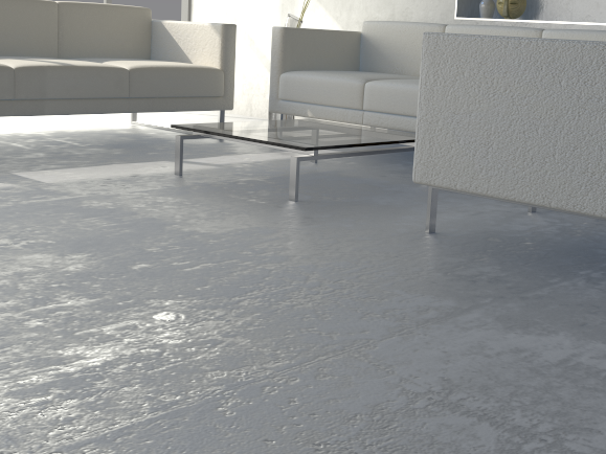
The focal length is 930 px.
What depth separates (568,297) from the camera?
214 cm

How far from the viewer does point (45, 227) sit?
262 centimetres

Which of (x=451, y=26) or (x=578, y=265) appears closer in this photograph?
(x=578, y=265)

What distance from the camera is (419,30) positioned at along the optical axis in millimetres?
4795

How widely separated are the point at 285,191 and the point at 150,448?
6.91 ft

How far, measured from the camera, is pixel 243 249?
8.09 feet

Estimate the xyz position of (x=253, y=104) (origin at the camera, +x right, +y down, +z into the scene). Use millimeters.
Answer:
(-322, -808, 6098)

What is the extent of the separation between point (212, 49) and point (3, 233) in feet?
8.01

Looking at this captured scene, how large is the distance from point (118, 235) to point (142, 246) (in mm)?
137

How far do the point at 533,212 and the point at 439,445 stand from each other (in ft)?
6.47

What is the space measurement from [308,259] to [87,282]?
1.87ft

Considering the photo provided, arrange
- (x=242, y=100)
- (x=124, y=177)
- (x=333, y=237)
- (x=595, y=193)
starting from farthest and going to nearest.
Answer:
(x=242, y=100) → (x=124, y=177) → (x=333, y=237) → (x=595, y=193)

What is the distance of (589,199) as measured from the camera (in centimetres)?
231

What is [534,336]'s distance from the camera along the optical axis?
1847 millimetres

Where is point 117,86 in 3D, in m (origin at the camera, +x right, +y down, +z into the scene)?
(-0.84, -0.64, 4.28)

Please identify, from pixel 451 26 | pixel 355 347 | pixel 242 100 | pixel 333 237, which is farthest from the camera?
pixel 242 100

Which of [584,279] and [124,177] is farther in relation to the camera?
[124,177]

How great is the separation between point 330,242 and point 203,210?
21.1 inches

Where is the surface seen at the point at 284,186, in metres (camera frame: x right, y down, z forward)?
(-0.07, -0.15, 3.47)

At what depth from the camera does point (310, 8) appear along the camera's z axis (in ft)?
18.5

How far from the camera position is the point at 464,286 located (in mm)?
2198

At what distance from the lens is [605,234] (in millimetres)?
2870

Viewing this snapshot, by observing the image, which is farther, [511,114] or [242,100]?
[242,100]
